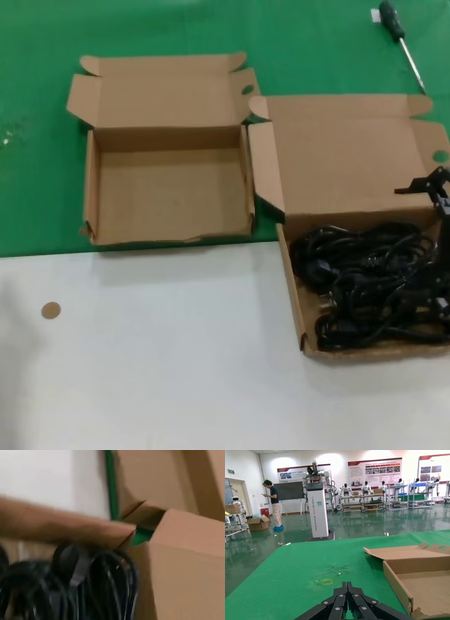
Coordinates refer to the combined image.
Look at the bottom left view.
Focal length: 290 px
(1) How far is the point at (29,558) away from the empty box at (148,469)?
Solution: Approx. 27.5 cm
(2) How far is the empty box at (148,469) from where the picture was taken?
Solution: Approx. 48.9 cm
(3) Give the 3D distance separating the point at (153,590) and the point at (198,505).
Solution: Approx. 24.9 cm
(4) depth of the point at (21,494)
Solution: Approx. 33.9 cm
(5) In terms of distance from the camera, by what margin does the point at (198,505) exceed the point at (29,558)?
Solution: Approx. 21.3 cm
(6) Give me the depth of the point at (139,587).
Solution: Approx. 30.4 cm
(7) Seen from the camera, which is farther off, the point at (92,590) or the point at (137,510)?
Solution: The point at (137,510)
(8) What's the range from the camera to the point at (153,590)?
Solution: Approx. 32.2 cm
